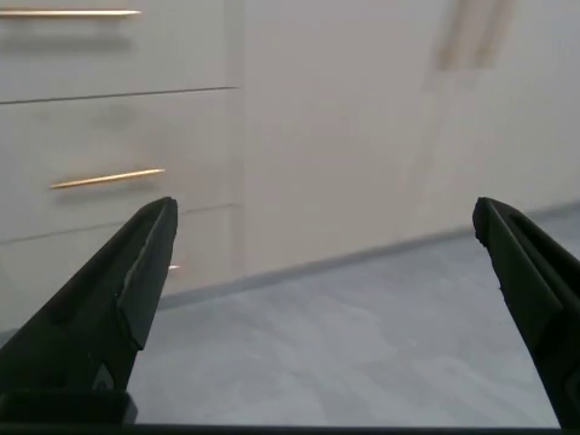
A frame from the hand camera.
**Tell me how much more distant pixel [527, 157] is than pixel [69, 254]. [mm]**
330 mm

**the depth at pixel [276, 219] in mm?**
842 mm

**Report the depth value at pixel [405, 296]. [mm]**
1101 mm

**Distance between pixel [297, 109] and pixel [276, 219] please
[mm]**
251 mm

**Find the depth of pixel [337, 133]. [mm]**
749 mm

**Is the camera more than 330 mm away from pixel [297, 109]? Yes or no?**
yes

